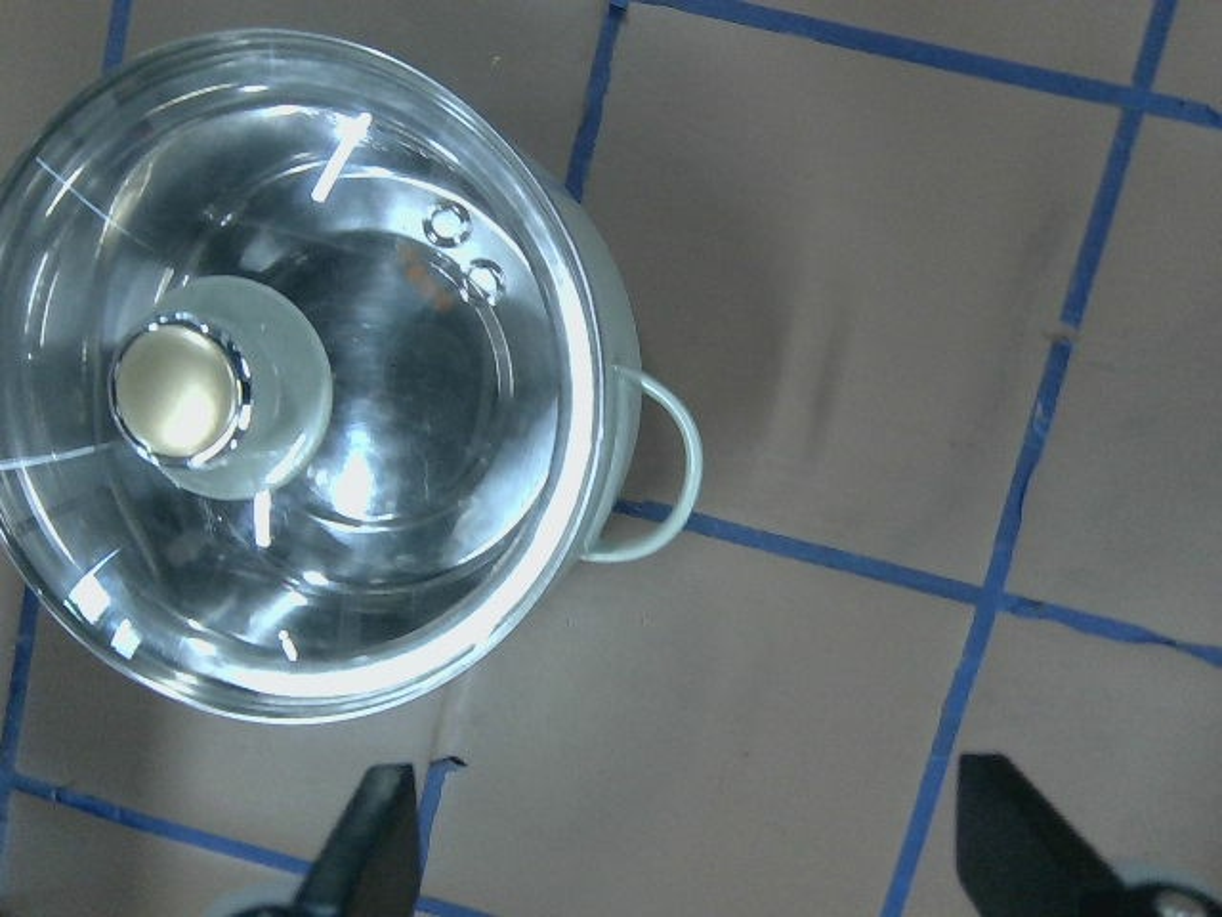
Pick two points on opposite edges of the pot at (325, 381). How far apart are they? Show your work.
True size: about 24.4 cm
Opposite edges: (107, 79), (472, 663)
Size in the image = sqrt((472 - 107)^2 + (663 - 79)^2) = 689 px
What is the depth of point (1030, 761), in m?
0.440
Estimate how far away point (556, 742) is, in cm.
46.3
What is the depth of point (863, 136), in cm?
41.5
